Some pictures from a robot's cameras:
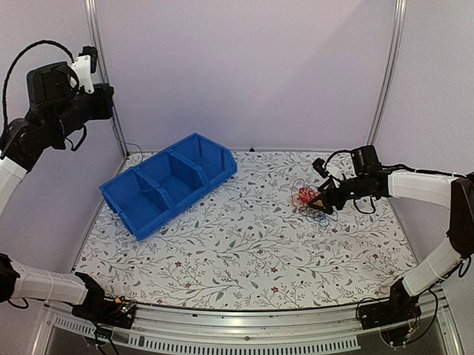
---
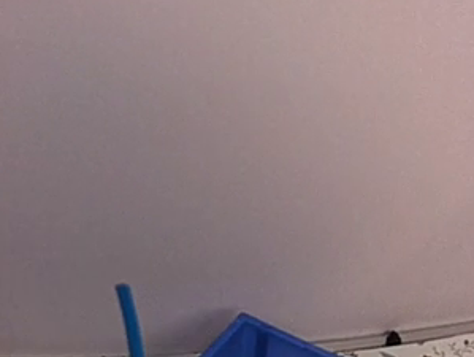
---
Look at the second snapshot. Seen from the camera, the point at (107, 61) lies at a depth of 52.1 cm.
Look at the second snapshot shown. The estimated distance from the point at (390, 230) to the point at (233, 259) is 20.6 cm.
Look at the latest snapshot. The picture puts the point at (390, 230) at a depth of 67.7 cm.
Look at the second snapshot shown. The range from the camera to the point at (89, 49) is 51.3 cm.
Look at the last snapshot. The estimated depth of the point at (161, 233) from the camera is 62.9 cm.
